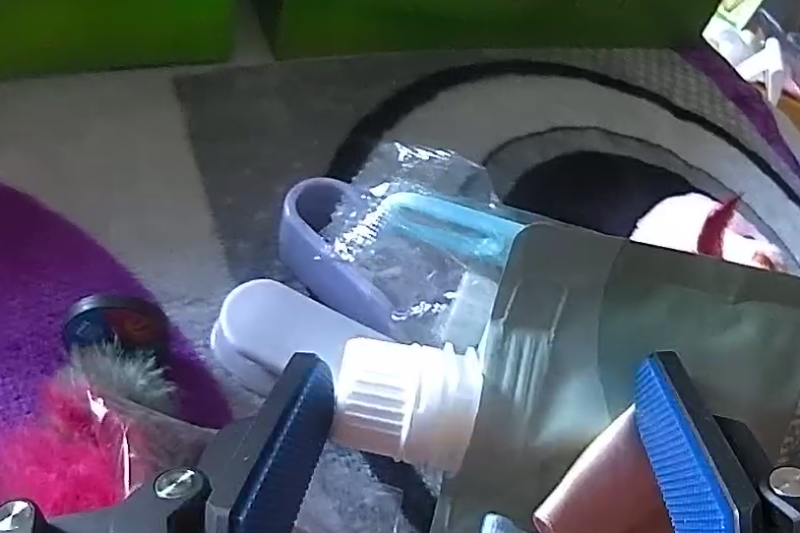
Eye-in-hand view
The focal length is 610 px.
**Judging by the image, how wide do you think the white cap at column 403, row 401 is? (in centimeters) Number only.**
2.7

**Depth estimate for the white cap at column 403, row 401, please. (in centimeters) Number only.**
10.8

